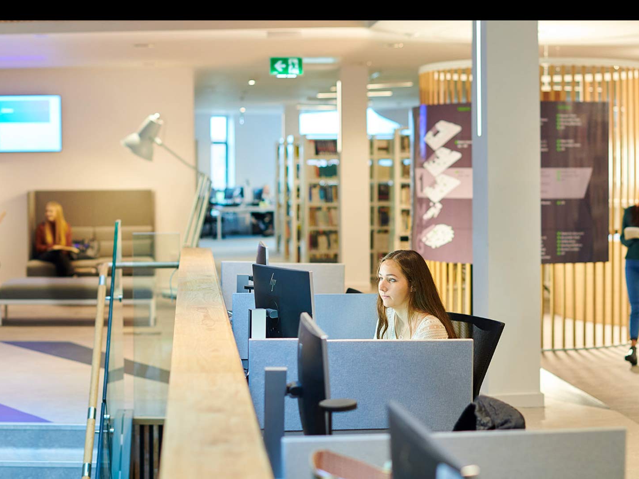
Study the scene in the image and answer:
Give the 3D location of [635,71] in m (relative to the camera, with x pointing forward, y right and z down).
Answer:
(7.69, 2.83, -1.51)

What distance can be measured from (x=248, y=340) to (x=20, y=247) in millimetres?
9497

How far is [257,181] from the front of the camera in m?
22.5

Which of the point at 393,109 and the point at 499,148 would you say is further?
the point at 393,109

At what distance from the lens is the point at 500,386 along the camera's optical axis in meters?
5.47

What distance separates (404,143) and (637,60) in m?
3.17

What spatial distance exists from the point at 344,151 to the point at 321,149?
1447 mm

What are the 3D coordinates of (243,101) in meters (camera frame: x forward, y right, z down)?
(17.52, -1.53, -2.78)

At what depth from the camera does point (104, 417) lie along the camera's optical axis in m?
5.08

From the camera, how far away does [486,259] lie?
5411mm

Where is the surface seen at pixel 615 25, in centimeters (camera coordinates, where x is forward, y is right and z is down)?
(723, 249, -180)

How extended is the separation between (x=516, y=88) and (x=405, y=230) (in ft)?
20.8

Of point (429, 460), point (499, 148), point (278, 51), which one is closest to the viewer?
point (429, 460)

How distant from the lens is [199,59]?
35.0 ft

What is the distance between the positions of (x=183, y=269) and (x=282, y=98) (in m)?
12.1

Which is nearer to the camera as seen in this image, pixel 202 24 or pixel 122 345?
pixel 122 345

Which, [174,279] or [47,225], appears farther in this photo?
[47,225]

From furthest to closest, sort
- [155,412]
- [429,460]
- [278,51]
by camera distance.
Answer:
[278,51]
[155,412]
[429,460]

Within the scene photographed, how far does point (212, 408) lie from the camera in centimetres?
187

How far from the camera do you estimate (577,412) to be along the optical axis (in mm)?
5312

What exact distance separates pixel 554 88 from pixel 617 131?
235cm

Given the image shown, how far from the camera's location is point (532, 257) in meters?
5.44

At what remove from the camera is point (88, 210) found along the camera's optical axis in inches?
455
